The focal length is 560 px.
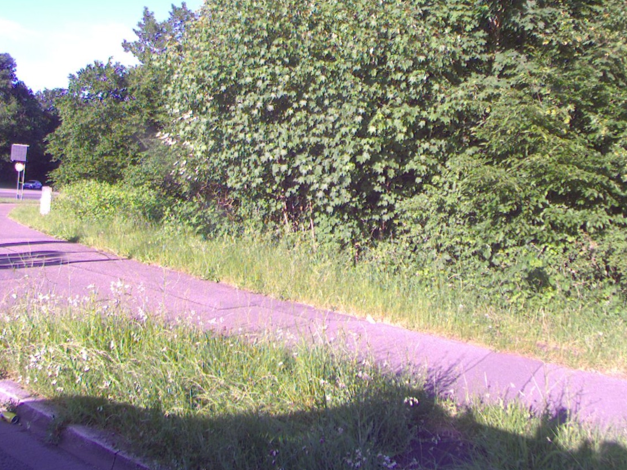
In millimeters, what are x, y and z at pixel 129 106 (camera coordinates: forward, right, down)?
(27201, -9123, -6099)

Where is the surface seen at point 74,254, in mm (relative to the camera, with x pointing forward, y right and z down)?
(10856, -4720, 375)

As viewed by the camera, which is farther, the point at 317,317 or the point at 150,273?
the point at 150,273

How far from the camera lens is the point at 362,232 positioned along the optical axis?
1127cm

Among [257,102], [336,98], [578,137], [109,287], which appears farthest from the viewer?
[257,102]

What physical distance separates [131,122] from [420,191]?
19.9m

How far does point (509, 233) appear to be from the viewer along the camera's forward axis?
8.73m

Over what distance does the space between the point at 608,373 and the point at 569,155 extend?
128 inches

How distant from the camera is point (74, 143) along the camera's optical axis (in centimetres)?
2719

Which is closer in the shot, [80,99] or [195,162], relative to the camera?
[195,162]

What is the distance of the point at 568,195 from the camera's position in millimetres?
7916

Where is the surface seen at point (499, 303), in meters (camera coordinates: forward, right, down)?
(8.15, 2.61, 0.93)

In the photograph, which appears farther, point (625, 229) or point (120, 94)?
point (120, 94)

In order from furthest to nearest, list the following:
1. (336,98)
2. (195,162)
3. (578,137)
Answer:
(195,162) > (336,98) > (578,137)

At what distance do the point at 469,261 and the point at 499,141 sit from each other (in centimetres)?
184

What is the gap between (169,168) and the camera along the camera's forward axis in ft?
55.8

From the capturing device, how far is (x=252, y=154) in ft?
36.9

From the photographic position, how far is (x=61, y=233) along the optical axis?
13.4 m

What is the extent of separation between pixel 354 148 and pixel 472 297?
2887mm

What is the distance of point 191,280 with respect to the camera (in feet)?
30.3

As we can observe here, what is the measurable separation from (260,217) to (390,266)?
3.97m

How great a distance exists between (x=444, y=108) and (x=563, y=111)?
64.3 inches

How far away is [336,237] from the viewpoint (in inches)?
443
